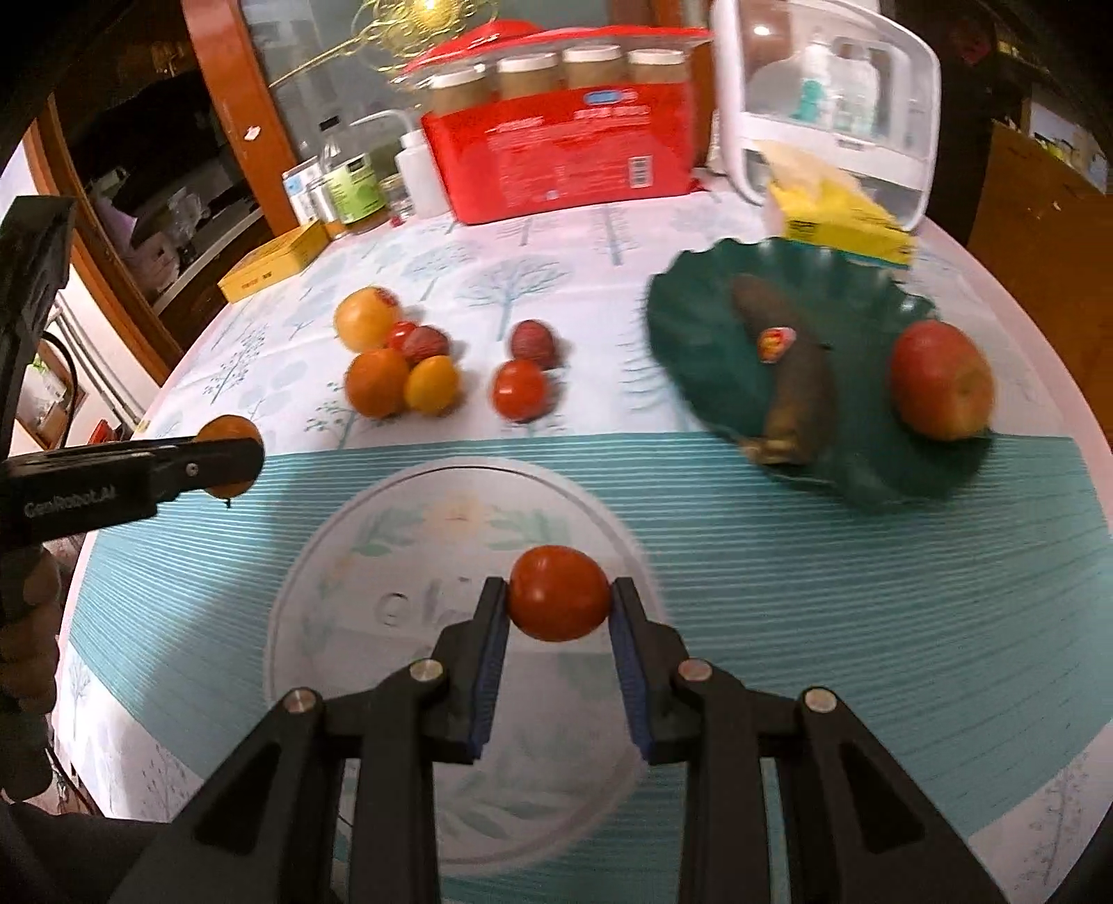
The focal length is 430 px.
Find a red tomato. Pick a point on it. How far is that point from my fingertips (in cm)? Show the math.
Where the fingertips would meet: at (561, 595), depth: about 12.9 cm
Red tomato: at (558, 593), depth: about 10.9 cm
Forward = object depth - fingertip depth = 10.9 - 12.9 = -2.0 cm
Right of the fingertips: about -0.1 cm
Down from the fingertips: about -0.6 cm
Distance = sqrt(forward^2 + right^2 + down^2) = sqrt((-2.0)^2 + (-0.1)^2 + (-0.6)^2) = 2.1 cm
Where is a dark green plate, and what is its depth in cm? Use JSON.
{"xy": [703, 327], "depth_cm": 24.3}
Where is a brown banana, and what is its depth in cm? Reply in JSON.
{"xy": [794, 375], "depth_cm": 17.8}
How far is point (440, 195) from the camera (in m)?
0.456
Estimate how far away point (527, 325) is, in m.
0.239
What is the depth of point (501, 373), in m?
0.222
